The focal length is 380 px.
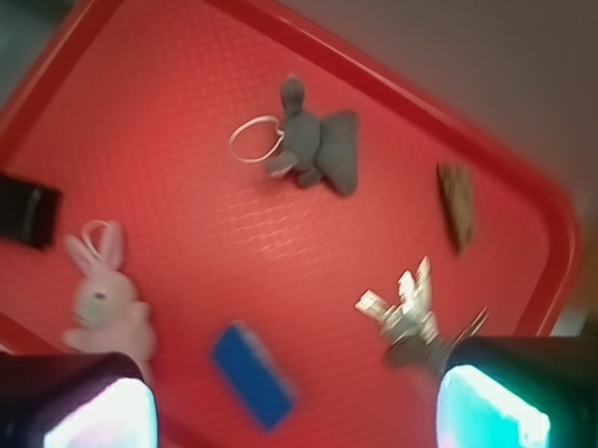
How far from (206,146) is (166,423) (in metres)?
0.192

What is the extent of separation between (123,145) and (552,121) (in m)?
0.291

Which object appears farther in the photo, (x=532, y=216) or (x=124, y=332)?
(x=532, y=216)

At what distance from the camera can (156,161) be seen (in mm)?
265

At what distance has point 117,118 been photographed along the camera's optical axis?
0.264 m

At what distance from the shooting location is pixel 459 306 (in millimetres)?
283

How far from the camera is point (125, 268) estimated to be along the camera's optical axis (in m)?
0.254

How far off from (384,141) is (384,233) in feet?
0.226

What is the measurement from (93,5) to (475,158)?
0.987ft

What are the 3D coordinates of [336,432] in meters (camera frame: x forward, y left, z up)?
(0.266, -0.027, -0.149)

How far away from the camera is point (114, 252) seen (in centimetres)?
24.2

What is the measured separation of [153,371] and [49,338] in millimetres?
76

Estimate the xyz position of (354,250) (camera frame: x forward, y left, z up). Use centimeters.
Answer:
(27.8, -4.0, -1.9)

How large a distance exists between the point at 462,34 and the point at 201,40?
0.179 metres

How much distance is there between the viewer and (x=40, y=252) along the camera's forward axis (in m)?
0.248

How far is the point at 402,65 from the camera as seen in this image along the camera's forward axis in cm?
27.2

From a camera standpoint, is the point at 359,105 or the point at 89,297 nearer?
the point at 89,297

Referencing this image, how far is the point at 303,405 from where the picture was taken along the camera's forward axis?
10.39 inches

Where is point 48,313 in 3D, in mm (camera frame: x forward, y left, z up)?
(246, 171, -61)

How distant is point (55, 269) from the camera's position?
0.249m
